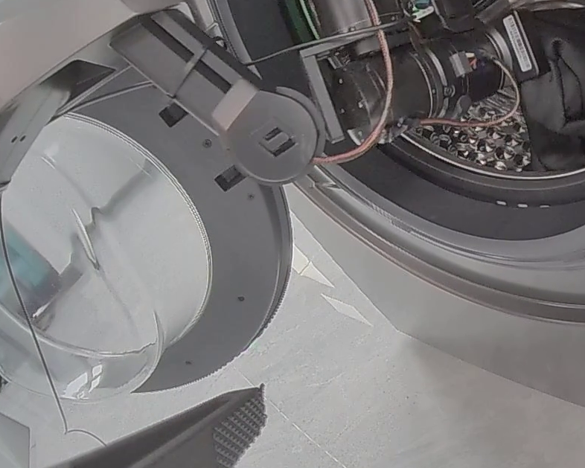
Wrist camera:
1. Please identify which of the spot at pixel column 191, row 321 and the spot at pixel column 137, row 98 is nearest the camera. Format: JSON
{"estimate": "spot at pixel column 137, row 98"}
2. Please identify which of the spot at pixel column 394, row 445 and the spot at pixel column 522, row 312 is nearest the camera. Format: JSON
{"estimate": "spot at pixel column 522, row 312"}
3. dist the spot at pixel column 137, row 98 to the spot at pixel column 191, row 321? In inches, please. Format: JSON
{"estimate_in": 9.5}
